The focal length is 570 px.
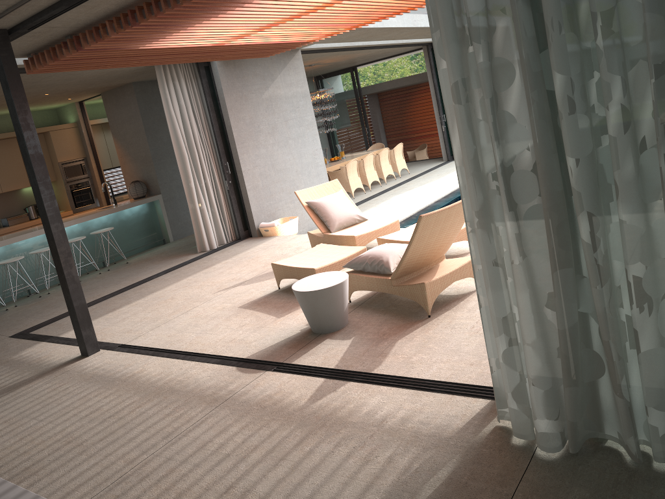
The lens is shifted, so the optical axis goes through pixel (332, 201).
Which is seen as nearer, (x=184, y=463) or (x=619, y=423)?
(x=619, y=423)

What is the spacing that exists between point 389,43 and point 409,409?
443 inches

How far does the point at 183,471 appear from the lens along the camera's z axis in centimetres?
306

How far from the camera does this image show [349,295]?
5.18 meters

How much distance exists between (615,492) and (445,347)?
5.50ft

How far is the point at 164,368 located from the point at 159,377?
0.15 m

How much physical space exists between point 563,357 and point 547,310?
8.1 inches

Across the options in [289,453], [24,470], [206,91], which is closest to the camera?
[289,453]

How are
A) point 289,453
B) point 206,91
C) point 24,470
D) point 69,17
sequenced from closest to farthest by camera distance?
point 289,453
point 24,470
point 69,17
point 206,91

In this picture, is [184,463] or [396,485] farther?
[184,463]

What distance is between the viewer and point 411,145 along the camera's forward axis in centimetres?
2167

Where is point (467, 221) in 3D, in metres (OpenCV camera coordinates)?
(0.64, 0.10, 2.70)

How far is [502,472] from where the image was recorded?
2.51 metres

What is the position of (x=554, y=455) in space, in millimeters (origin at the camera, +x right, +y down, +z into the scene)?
(987, 1129, 2546)

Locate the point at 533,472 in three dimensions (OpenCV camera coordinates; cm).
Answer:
(87, 117, 247)

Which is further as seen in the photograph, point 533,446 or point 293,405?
point 293,405

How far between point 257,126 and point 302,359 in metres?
5.95

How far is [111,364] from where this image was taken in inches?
193

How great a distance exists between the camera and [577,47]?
216cm

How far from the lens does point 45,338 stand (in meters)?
6.11

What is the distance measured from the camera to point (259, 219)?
9396 mm

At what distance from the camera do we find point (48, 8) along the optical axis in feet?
14.8

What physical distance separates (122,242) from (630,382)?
8.98 m
